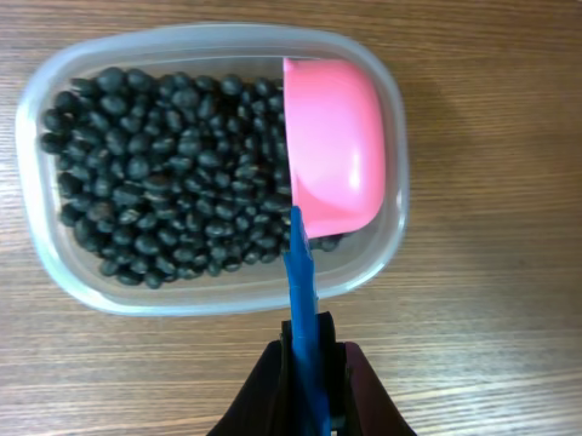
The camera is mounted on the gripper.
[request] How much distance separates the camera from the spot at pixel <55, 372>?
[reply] It's about 25.2 cm away.
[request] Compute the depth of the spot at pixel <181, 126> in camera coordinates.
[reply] The spot at pixel <181, 126> sits about 18.1 cm away.
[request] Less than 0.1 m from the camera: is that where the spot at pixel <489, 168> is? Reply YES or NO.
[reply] NO
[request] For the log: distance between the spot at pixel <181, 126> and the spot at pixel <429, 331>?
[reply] approx 20.3 cm
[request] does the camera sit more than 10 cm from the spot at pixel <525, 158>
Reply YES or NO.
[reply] YES
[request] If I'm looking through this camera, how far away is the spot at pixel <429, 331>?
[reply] It's roughly 26.1 cm from the lens.
